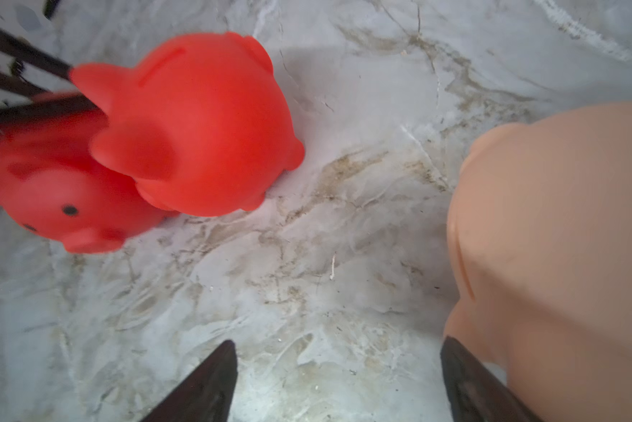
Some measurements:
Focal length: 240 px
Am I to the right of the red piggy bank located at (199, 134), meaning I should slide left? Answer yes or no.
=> Yes
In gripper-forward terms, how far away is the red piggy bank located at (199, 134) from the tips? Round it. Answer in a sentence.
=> In the gripper's forward direction, the gap from the tips to the red piggy bank located at (199, 134) measures 7 centimeters.
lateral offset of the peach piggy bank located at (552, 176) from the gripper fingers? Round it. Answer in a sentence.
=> The left-right offset of the peach piggy bank located at (552, 176) with respect to the end effector is 7 centimeters right.
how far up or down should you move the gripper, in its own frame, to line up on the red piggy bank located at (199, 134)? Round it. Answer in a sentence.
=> In the tool frame, the up-or-down offset from the tool line to the red piggy bank located at (199, 134) is 7 centimeters up.
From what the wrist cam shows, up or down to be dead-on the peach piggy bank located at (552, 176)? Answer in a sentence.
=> To line up on the peach piggy bank located at (552, 176), the camera view shows the gripper should go up.
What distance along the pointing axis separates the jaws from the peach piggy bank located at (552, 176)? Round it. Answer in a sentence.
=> Ignoring sideways offset, the peach piggy bank located at (552, 176) is ahead of the fingertips along the gripper's pointing direction by 1 centimeter.
